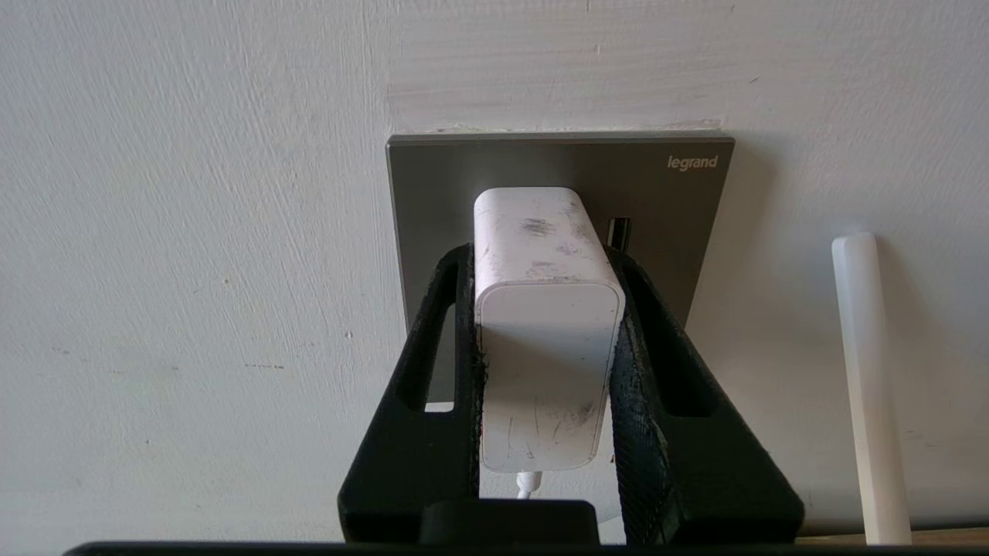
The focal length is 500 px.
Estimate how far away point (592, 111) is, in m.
0.12
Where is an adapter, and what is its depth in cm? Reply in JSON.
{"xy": [544, 325], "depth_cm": 10.0}
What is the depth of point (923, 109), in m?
0.13
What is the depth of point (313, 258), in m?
0.15
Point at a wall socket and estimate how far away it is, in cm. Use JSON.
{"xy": [665, 200], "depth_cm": 13.2}
